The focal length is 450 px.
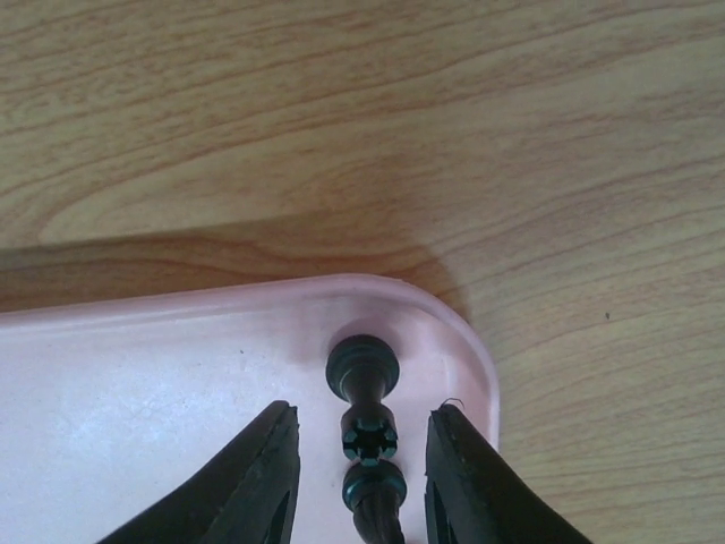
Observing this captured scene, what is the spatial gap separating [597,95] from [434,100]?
0.035 meters

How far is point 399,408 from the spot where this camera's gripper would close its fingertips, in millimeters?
23

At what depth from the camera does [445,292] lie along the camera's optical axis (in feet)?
0.352

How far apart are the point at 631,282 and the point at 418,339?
5.5 cm

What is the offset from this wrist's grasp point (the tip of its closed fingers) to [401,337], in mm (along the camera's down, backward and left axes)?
(-18, -13, -8)

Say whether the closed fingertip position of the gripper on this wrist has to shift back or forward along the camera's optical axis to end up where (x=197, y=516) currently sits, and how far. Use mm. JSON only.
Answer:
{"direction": "back", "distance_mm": 42}

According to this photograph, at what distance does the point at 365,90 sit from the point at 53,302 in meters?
0.085

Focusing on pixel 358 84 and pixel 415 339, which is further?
pixel 415 339

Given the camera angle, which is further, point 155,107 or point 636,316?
point 636,316

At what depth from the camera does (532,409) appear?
123 millimetres

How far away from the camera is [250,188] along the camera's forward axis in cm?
9.5

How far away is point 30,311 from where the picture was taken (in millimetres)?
94

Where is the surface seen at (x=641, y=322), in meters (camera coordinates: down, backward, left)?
(0.013, -0.114, -0.072)

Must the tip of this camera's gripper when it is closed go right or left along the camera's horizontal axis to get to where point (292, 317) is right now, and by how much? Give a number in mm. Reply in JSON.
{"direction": "left", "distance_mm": 18}

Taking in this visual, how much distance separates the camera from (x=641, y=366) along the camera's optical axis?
0.120 meters

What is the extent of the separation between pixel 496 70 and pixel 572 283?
5.4cm

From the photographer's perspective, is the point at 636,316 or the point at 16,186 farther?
the point at 636,316

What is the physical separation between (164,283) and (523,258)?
84 millimetres

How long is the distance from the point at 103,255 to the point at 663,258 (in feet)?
0.432

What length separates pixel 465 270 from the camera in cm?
10.5

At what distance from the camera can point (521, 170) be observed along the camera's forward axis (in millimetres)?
97

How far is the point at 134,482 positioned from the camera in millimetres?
121

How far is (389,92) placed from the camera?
8.9 cm

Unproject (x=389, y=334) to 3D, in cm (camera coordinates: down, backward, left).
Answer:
(1.5, -10.8, -0.6)

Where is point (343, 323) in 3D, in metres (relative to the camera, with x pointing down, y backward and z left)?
(0.012, -0.106, 0.005)
